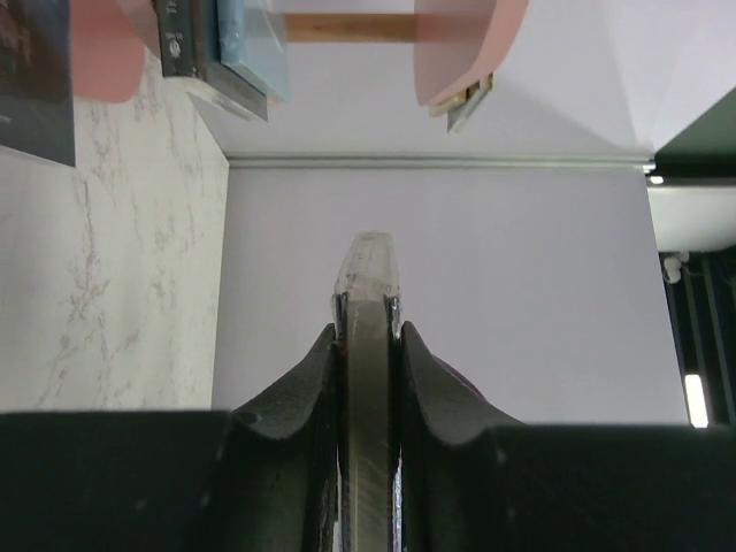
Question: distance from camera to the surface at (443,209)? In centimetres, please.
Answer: Estimated at 97.8 centimeters.

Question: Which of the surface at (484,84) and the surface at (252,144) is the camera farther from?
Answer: The surface at (252,144) lies farther out.

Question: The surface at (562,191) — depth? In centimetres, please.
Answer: I'd estimate 99.6 centimeters.

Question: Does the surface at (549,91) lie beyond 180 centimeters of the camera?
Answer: no

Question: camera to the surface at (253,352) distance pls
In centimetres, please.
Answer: Close to 89.5 centimeters.

